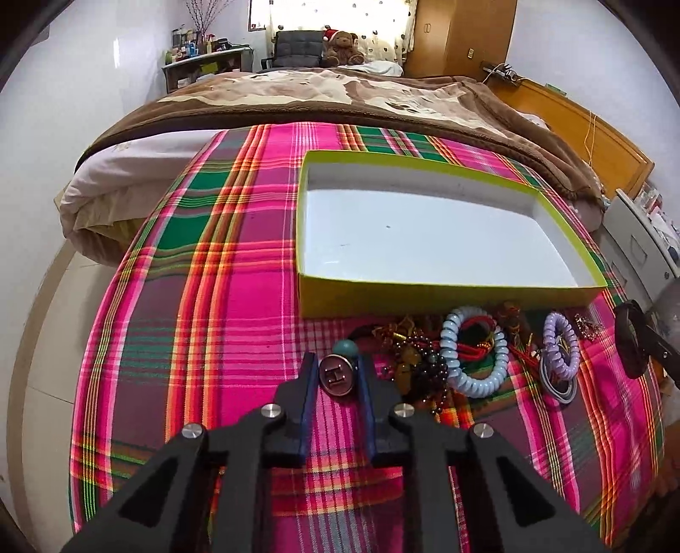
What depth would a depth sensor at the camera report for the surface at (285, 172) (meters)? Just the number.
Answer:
0.238
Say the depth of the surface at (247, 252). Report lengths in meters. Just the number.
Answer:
0.168
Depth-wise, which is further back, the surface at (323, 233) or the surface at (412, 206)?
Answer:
surface at (412, 206)
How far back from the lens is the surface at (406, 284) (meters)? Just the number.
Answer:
0.120
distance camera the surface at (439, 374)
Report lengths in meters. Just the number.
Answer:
0.113
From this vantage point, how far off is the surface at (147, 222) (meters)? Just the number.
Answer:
0.180
